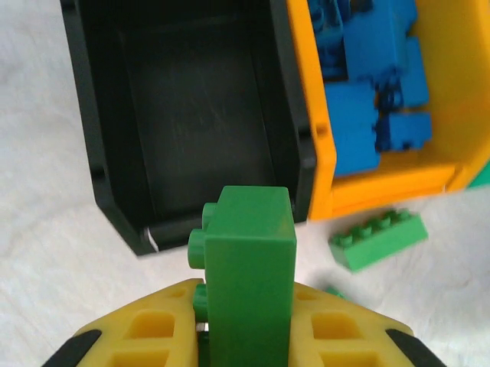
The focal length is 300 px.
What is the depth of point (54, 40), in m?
0.231
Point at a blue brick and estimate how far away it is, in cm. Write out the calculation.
Position in the image: (400, 131)
Opposite edges: (376, 132), (431, 130)
Apparent span = sqrt((431 - 376)**2 + (132 - 130)**2) = 55 px
Actual span ~ 3.8 cm
Distance = focal length * actual span / apparent span = 300 * 3.8 / 55 = 20.7 cm
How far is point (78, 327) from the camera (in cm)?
22.9
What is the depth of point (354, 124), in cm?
21.1
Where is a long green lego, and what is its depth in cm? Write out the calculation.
Position in the image: (243, 246)
Opposite edges: (205, 276), (293, 276)
Apparent span = 293 - 205 = 88 px
Actual span ~ 1.9 cm
Distance = focal length * actual span / apparent span = 300 * 1.9 / 88 = 6.5 cm
